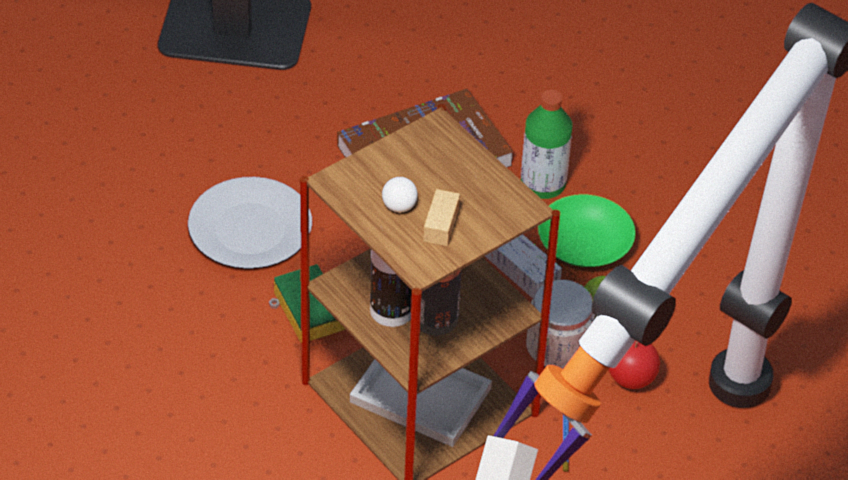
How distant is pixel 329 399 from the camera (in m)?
3.27

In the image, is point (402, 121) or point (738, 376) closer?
point (738, 376)

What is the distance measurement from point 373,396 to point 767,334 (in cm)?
53.5

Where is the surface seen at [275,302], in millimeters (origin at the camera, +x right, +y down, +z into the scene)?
(-208, 88, 3390)

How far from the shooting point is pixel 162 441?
3.22m

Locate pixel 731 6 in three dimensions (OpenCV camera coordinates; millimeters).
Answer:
(488, -370, 3837)

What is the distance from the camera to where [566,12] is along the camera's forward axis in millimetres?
3816

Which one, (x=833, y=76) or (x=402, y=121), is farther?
(x=402, y=121)

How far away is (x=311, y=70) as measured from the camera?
12.169 ft

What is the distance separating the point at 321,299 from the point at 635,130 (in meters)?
0.72

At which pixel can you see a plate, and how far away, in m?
(247, 222), 3.487 m

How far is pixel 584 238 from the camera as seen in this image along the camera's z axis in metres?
3.49

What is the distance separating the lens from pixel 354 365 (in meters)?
3.31

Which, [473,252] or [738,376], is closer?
[473,252]

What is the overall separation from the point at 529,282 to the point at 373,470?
14.99 inches

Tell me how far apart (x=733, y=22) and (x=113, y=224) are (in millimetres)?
1042

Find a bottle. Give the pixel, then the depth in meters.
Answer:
(547, 147), 3.462 meters

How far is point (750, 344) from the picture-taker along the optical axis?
3.21m

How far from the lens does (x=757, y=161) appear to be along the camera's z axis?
2795 mm
